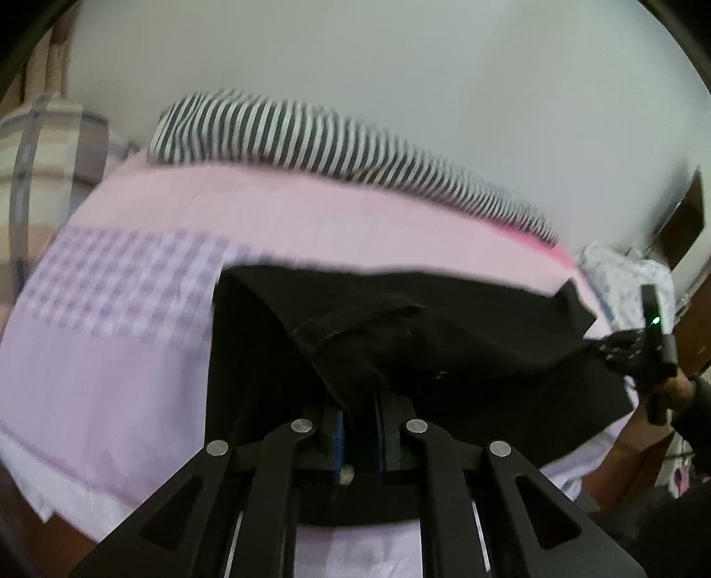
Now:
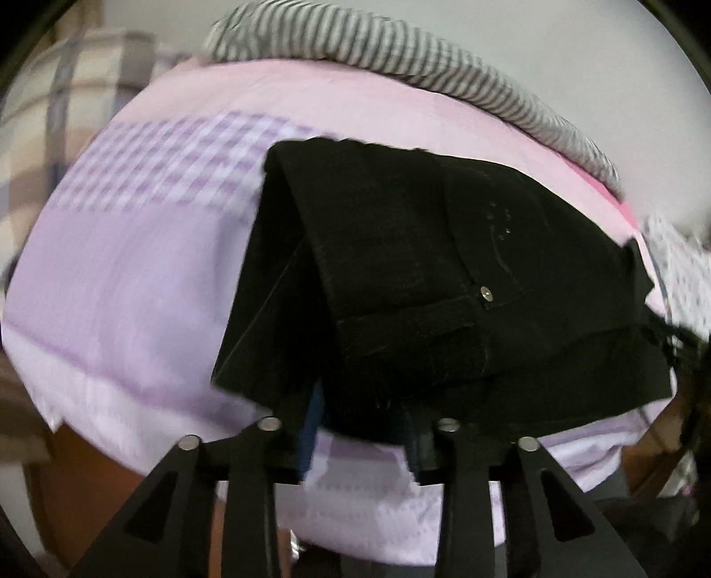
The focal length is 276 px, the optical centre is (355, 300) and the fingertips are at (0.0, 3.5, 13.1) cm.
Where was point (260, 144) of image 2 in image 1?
[206, 273]
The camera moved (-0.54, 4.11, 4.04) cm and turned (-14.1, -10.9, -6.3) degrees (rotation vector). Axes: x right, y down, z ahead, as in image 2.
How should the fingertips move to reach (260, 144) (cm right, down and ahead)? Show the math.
In image 1: (206, 273)
Lens distortion: too large to triangulate
Depth by eye ≈ 21.8 cm
Right of the camera ≈ -8.9 cm
Down from the camera ≈ -14.6 cm
Offset = (right, down, depth) - fingertips = (-8.9, -14.6, 21.8) - (0.0, 3.5, 13.1) = (-8.9, -18.1, 8.7) cm
Between the fingers? no
